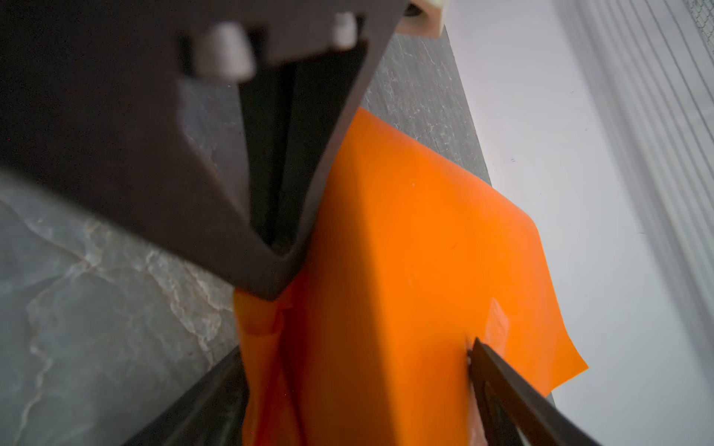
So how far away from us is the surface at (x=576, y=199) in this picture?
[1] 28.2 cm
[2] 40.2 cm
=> 2
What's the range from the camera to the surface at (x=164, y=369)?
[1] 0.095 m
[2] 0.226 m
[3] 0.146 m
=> 1
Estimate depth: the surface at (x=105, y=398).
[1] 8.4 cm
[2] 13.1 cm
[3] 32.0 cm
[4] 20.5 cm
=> 1
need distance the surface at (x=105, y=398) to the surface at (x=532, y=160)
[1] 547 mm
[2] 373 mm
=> 1
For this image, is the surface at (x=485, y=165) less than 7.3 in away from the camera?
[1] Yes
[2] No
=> 2
